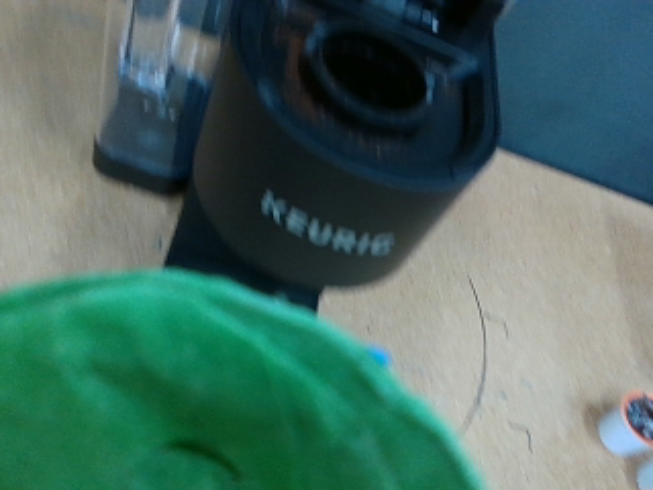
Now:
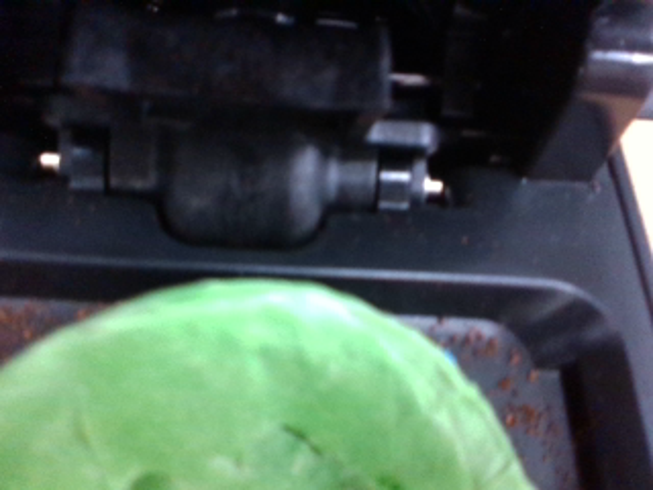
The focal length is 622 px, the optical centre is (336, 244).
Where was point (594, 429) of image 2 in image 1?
[469, 103]
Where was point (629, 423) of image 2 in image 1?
[479, 98]
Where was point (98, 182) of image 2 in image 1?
out of view
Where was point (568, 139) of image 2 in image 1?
[479, 24]
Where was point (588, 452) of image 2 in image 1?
[466, 108]
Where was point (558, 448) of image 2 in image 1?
[457, 107]
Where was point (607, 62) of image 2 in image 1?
out of view
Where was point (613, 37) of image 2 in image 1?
out of view
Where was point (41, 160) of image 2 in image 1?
out of view
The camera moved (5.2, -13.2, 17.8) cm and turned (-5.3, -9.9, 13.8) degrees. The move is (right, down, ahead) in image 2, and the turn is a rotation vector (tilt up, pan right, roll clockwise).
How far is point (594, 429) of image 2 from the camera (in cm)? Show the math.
Match in image 1: (469, 103)
Lens distortion: small
Without the rotation = (469, 103) rotated by (5.3, 9.9, -13.8) degrees = (543, -11)
Parallax in y = -11 − 429 = -440 px
Pixels from centre = -11 − 244 = -255 px
Depth = (focal length × move down − pixels from centre × move ahead) ÷ parallax = (622 × (-13.2) − (-255) × 17.8) ÷ (-440) = (-8210.4 − (-4539)) ÷ (-440) = -3671.4 ÷ (-440) = 8.3 cm
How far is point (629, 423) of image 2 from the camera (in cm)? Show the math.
Match in image 1: (479, 98)
Lens distortion: small
Without the rotation = (479, 98) rotated by (5.3, 9.9, -13.8) degrees = (553, -20)
Parallax in y = -20 − 423 = -443 px
Pixels from centre = -20 − 244 = -264 px
Depth = (focal length × move down − pixels from centre × move ahead) ÷ parallax = (622 × (-13.2) − (-264) × 17.8) ÷ (-443) = (-8210.4 − (-4699.2)) ÷ (-443) = -3511.2 ÷ (-443) = 7.9 cm
